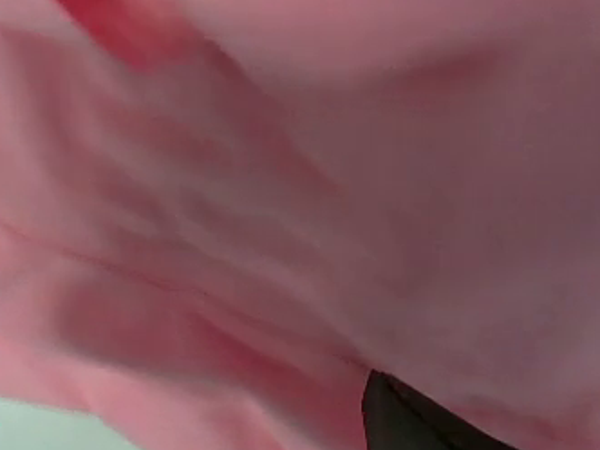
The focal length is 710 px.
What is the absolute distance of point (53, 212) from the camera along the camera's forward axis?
16.6cm

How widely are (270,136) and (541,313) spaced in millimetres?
72

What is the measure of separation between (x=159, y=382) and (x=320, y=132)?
0.312ft

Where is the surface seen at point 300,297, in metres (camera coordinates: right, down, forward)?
(0.000, 0.017, 0.168)

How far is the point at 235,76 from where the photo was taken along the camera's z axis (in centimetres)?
13.7

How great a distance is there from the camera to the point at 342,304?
0.168 metres

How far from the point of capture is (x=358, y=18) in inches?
4.98

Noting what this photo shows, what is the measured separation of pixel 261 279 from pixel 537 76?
7.2 cm

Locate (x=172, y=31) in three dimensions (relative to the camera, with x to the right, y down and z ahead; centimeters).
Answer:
(-2.4, -3.5, 13.2)

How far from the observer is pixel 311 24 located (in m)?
0.128

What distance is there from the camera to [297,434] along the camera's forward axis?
19.3 cm

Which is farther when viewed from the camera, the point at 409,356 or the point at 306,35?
the point at 409,356

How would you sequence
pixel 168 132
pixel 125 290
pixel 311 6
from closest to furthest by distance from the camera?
1. pixel 311 6
2. pixel 168 132
3. pixel 125 290

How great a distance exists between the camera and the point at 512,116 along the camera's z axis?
0.134 meters

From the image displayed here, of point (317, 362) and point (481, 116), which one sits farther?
point (317, 362)

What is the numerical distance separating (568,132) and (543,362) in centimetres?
6.2

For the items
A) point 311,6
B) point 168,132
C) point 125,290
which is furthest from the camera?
point 125,290

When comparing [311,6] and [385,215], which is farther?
[385,215]

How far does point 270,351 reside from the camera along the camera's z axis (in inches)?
7.02

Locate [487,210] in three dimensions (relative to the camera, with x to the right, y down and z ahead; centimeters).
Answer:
(3.6, -0.2, 14.7)

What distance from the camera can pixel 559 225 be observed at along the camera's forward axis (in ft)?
0.482

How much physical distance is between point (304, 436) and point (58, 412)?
0.090m

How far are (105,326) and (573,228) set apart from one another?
0.367ft
